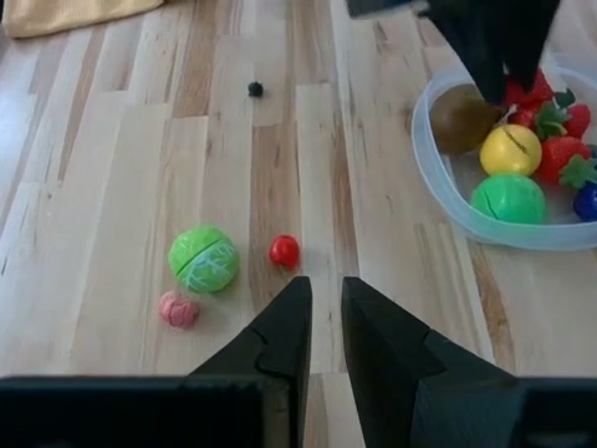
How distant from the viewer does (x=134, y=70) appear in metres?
0.43

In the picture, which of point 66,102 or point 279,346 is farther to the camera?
point 66,102

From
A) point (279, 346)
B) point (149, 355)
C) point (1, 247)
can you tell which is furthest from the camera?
point (1, 247)

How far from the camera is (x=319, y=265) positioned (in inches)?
12.21

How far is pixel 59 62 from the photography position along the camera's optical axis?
442mm

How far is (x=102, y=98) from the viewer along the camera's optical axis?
410 millimetres

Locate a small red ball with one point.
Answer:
[284,250]

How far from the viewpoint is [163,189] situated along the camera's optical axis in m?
0.35

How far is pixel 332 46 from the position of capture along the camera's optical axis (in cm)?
42.4

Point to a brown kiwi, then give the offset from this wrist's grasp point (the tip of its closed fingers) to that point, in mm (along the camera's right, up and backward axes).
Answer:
[467,115], offset (123, 106, -207)

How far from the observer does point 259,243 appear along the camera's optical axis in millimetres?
323

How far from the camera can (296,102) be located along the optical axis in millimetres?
390

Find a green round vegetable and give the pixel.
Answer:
(202, 259)

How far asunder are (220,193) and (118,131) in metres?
0.13

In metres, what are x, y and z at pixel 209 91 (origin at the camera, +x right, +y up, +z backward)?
(-0.089, 0.133, -0.404)

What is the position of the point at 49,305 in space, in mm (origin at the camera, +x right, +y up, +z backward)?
(-194, -63, -309)

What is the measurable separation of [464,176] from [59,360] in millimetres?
346

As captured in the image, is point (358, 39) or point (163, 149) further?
point (358, 39)

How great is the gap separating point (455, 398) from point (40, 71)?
52.6 cm

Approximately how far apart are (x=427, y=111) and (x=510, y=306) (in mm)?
166
